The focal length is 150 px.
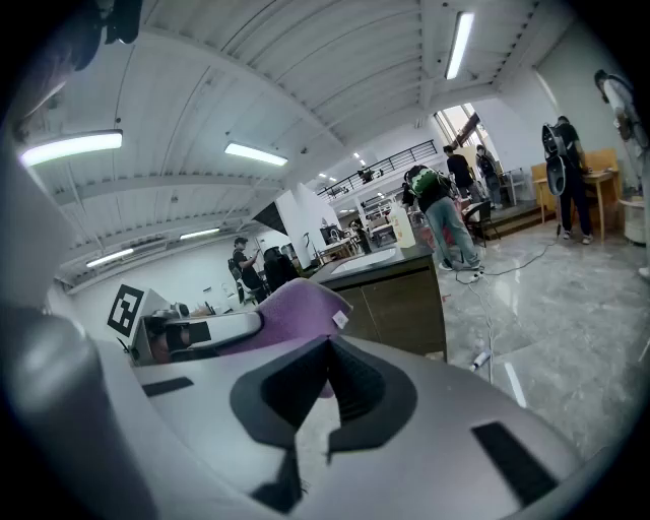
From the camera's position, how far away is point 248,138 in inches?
75.91

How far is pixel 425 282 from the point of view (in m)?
0.703

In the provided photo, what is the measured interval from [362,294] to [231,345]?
0.793 m

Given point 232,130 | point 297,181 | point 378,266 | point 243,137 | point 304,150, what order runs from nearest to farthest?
point 378,266 → point 232,130 → point 243,137 → point 304,150 → point 297,181

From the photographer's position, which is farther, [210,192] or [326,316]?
[210,192]

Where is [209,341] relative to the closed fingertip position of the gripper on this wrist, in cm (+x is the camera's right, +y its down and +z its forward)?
(-11.7, 3.1, 1.9)

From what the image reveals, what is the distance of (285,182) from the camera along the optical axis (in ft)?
12.848

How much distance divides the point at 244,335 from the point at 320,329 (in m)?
0.089

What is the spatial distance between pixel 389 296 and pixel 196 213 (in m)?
4.806

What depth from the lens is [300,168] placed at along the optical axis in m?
3.604

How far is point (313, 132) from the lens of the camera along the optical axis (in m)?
2.445

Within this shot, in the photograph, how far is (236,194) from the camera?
352.9 cm

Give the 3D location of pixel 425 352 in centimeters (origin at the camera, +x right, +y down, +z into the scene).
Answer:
(63.4, 60.7, 82.4)

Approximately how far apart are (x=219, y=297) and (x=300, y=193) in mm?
4372

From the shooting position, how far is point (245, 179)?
3.024 metres

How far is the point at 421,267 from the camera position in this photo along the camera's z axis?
693 millimetres

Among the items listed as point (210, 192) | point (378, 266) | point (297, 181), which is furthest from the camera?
point (297, 181)

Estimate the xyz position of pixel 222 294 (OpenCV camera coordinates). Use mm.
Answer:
(-3727, 1167, 4723)

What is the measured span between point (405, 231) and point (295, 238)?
4.211 m

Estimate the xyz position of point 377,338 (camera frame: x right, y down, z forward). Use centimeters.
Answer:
(31.7, 50.9, 91.7)

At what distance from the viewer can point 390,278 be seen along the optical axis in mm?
785

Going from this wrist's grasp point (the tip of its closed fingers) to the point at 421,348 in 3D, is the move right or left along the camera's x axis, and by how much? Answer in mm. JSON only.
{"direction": "right", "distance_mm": 611}

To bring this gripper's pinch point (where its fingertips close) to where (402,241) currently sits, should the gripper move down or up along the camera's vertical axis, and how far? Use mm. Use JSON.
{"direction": "up", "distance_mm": 173}

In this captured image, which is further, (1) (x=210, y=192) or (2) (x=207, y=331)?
(1) (x=210, y=192)

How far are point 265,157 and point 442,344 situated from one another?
3176 mm

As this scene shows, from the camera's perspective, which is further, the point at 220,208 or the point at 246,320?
the point at 220,208

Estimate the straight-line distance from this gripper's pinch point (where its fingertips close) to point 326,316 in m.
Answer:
0.088
